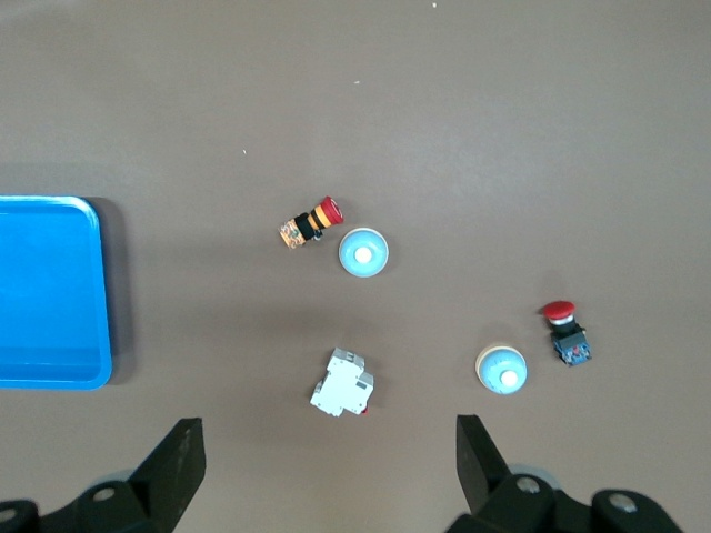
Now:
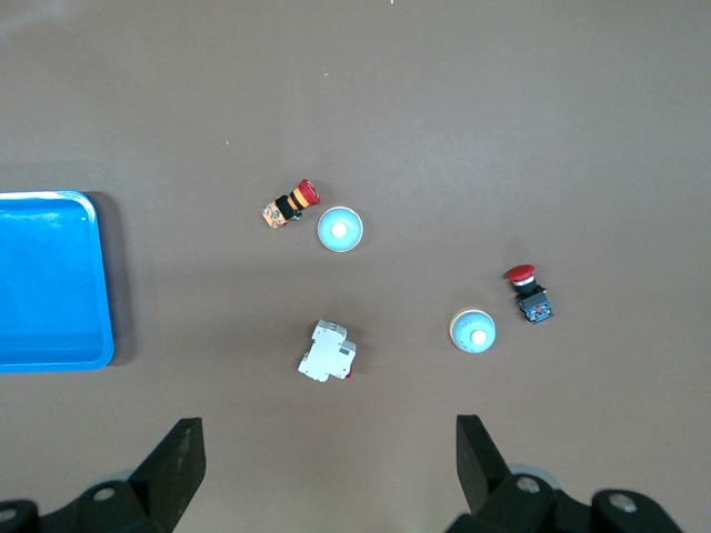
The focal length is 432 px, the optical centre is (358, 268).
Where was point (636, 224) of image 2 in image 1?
[688, 263]
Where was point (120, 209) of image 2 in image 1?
[125, 218]
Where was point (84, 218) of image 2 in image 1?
[86, 225]
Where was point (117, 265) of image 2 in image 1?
[119, 278]
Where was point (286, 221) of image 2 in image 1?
[305, 241]
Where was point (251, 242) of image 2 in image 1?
[265, 261]
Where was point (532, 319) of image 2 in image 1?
[568, 361]
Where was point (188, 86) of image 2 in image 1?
[204, 87]
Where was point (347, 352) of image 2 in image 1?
[364, 386]
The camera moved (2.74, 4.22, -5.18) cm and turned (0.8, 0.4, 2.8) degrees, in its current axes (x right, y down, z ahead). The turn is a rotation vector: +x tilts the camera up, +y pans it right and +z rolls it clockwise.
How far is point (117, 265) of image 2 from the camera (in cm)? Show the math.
Same point in image 1: (119, 278)
Lens distortion: small
Without the rotation = (119, 278) rotated by (-0.8, -0.4, -2.8) degrees = (116, 296)
Shift in y = 296 - 265 = 31 px
Pixels from centre = 296 - 268 = 28 px
Depth = (focal length * move down - pixels from centre * move ahead) / shift = (432 * 4.22 - 28 * (-5.18)) / 31 = (1823.04 - (-145.04)) / 31 = 1968.08 / 31 = 63.5 cm
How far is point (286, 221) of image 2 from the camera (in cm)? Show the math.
Same point in image 1: (305, 241)
Lens distortion: small
Without the rotation = (305, 241) rotated by (-0.8, -0.4, -2.8) degrees = (301, 250)
Shift in y = 250 - 221 = 29 px
Pixels from centre = 250 - 268 = -18 px
Depth = (focal length * move down - pixels from centre * move ahead) / shift = (432 * 4.22 - (-18) * (-5.18)) / 29 = (1823.04 - 93.24) / 29 = 1729.8 / 29 = 59.6 cm
